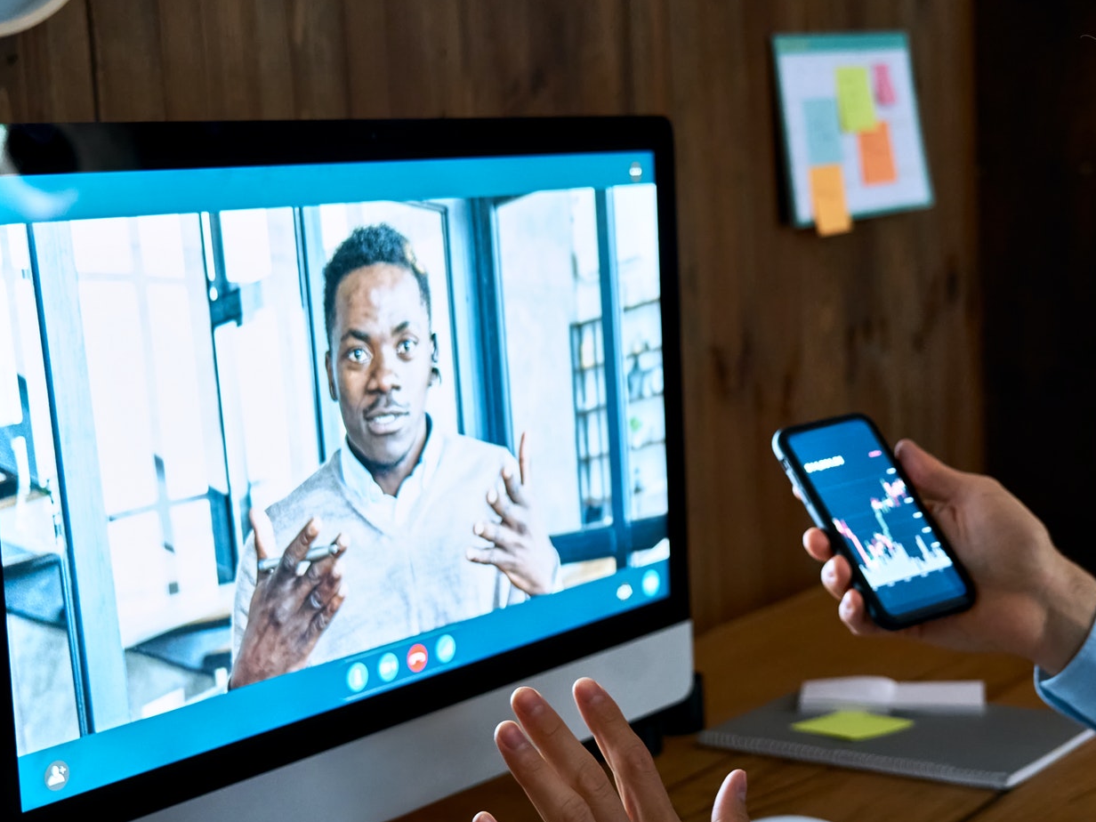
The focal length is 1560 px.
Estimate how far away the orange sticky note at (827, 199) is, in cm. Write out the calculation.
Edge pixels: (822, 164), (835, 235)
True span ≈ 9.2 cm
Span in the image = √((835 - 822)² + (235 - 164)²) = 72 px
Distance = focal length · true span / span in the image = 1560 · 9.2 / 72 = 199.3 cm
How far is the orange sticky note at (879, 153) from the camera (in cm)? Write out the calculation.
Edge pixels: (876, 122), (887, 184)
True span ≈ 8.5 cm
Span in the image = √((887 - 876)² + (184 - 122)²) = 63 px
Distance = focal length · true span / span in the image = 1560 · 8.5 / 63 = 210.5 cm
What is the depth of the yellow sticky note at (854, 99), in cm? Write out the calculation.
Edge pixels: (848, 66), (861, 131)
True span ≈ 8.8 cm
Span in the image = √((861 - 848)² + (131 - 66)²) = 66 px
Distance = focal length · true span / span in the image = 1560 · 8.8 / 66 = 208.0 cm
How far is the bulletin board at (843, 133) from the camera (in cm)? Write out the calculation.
Edge pixels: (826, 33), (849, 230)
True span ≈ 26.2 cm
Span in the image = √((849 - 826)² + (230 - 33)²) = 198 px
Distance = focal length · true span / span in the image = 1560 · 26.2 / 198 = 206.4 cm
